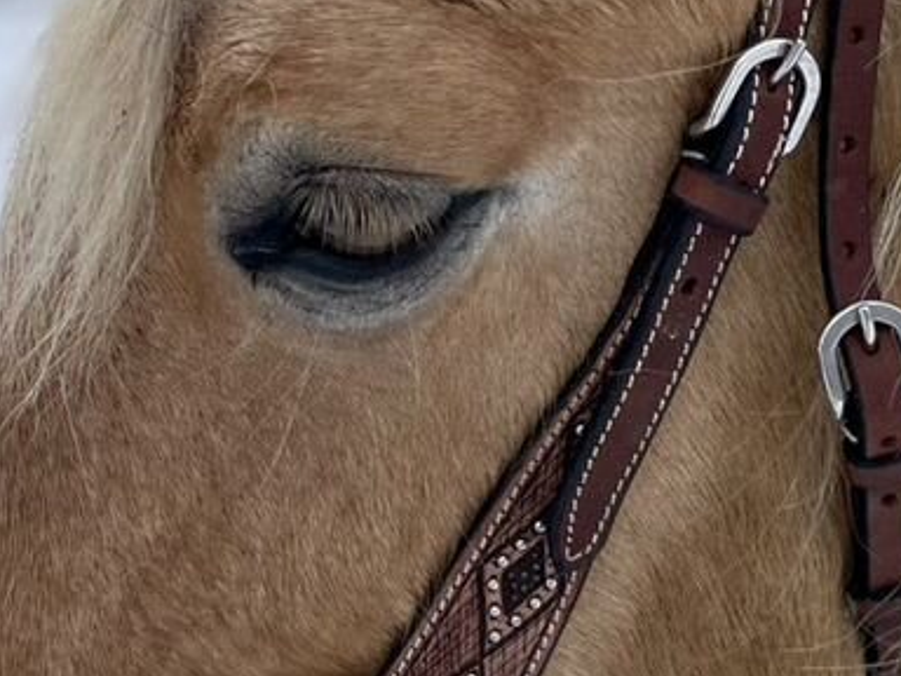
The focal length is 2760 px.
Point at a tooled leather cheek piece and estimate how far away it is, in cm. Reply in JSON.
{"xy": [639, 346], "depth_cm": 69.7}
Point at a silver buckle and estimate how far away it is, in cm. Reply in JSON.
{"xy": [742, 78], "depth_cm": 69.1}
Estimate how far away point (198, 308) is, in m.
0.70
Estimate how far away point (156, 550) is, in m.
0.71
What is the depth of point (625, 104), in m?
0.69
